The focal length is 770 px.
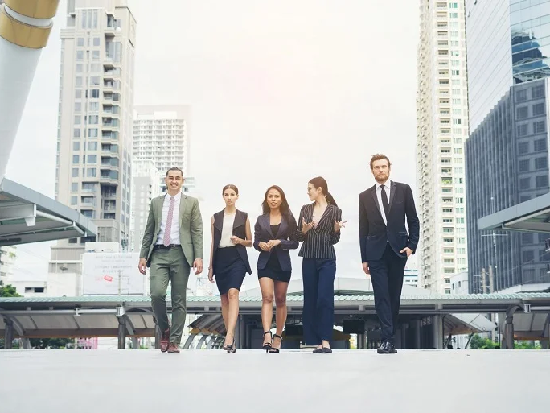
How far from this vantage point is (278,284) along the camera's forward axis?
8.98 metres

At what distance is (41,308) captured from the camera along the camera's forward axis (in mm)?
30703

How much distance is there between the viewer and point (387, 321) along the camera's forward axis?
797 centimetres

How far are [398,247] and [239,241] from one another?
189 centimetres

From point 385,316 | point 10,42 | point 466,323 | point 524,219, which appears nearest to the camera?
point 10,42

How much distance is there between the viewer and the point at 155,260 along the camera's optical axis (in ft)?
27.7

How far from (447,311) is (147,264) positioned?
21.4 meters

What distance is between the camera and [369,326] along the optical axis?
3781 centimetres

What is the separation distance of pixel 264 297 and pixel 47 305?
23.0 m

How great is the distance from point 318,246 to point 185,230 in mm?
1482

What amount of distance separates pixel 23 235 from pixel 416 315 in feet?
54.0

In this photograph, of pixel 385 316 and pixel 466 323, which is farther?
pixel 466 323

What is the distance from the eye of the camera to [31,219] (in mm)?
20805

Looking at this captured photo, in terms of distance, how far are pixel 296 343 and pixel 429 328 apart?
6520 mm

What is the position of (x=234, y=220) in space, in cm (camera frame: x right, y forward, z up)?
(-48, 910, -16)

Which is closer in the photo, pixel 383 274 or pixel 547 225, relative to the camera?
pixel 383 274

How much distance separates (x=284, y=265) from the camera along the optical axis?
8.91 metres

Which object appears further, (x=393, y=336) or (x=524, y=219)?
(x=524, y=219)

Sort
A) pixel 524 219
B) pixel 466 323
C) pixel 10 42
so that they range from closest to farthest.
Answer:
pixel 10 42 < pixel 524 219 < pixel 466 323

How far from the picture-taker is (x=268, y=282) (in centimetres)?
890

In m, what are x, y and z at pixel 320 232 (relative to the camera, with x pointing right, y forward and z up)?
(0.50, 8.60, -0.29)

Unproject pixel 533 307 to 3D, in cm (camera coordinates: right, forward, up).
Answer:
(900, 2689, -350)

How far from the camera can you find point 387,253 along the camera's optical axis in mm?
8147
